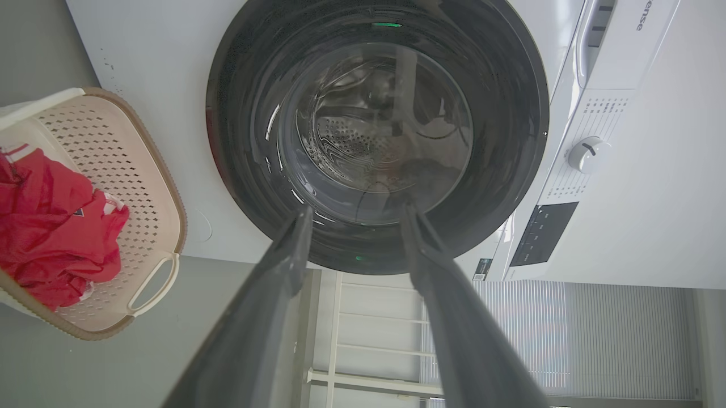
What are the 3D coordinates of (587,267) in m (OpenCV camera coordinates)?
(0.504, 0.164, 0.599)

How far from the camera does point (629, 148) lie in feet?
1.43

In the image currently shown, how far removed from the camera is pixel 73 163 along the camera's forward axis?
0.42m

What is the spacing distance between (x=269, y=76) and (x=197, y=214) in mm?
346

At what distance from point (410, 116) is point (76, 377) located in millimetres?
726

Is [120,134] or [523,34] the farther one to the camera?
[120,134]

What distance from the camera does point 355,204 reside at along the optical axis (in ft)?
1.82

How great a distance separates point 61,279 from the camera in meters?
0.34

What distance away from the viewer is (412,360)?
6.109 ft

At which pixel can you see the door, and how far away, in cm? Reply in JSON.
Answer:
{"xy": [510, 141], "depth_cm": 38.8}

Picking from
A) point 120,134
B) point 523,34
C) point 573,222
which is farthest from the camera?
point 573,222

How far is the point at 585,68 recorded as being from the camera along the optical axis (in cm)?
36.0

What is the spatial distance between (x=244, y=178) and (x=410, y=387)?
1930 millimetres

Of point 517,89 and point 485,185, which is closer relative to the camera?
point 517,89

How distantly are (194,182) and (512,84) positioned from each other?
55.4 centimetres

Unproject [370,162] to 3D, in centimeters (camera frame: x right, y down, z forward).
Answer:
(1.8, -5.9, 52.0)

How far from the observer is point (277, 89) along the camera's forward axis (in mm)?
411

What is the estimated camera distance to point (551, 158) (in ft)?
1.43
